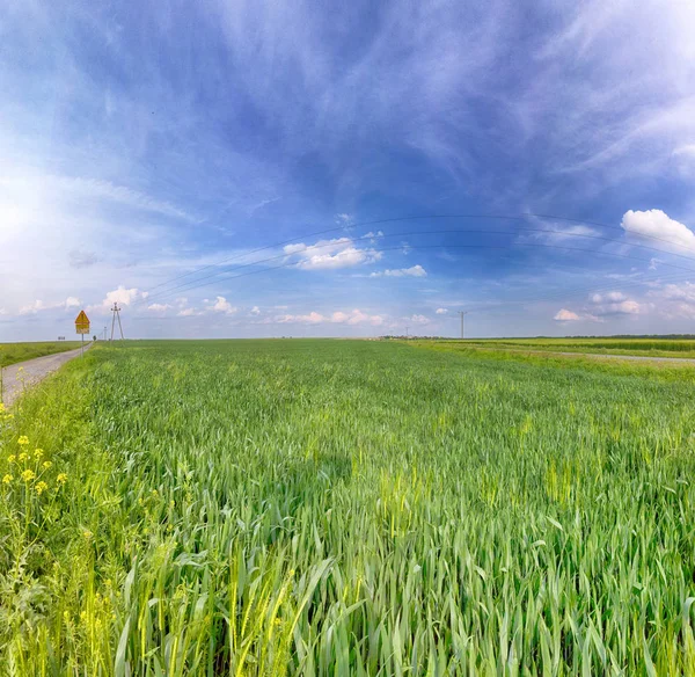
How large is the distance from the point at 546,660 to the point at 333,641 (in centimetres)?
91

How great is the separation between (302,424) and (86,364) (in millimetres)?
21479

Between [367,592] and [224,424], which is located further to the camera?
[224,424]

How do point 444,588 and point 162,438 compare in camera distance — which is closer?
point 444,588

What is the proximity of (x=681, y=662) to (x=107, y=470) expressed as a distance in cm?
453

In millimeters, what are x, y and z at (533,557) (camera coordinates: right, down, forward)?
(1161, 1364, 2348)

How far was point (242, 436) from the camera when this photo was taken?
5637mm

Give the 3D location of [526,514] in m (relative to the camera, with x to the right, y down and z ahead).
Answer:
(1.39, 1.37, 2.92)

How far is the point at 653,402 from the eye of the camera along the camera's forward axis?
31.9 feet

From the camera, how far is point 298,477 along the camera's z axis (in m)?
3.91

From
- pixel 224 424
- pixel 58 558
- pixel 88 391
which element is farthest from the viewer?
pixel 88 391

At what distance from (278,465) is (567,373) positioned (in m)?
19.7

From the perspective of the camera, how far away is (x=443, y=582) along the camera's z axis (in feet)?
7.25

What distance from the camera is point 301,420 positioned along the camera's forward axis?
21.8 feet

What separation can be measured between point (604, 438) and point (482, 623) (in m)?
5.13

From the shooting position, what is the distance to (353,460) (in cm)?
437

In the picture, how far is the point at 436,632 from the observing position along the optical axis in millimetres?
1900

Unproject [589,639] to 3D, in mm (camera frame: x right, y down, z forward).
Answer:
(1054, 1312, 1640)

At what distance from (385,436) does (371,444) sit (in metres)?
0.43

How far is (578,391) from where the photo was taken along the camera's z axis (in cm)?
1196

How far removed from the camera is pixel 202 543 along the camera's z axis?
250cm

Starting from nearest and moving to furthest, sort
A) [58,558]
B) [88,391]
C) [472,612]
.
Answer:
1. [472,612]
2. [58,558]
3. [88,391]
